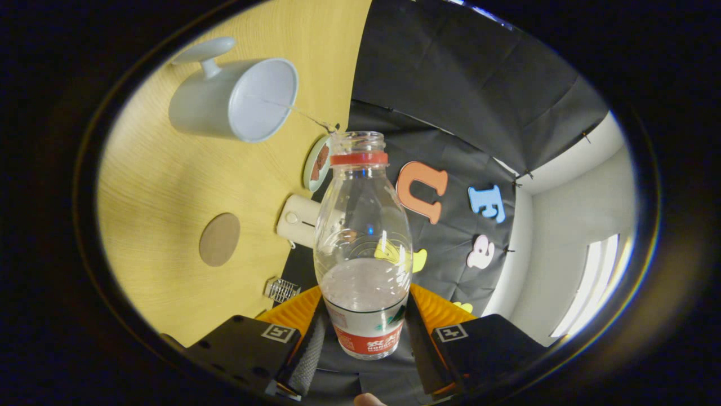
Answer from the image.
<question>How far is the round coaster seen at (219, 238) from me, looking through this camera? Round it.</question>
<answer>23 centimeters</answer>
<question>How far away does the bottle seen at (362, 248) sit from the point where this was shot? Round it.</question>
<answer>9 centimeters</answer>
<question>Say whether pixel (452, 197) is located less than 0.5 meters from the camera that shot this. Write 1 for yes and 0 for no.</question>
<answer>0</answer>
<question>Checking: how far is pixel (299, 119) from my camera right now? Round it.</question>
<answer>36 centimeters</answer>
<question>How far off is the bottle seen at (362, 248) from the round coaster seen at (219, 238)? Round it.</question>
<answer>28 centimeters</answer>
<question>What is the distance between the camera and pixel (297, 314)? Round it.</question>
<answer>9 centimeters</answer>
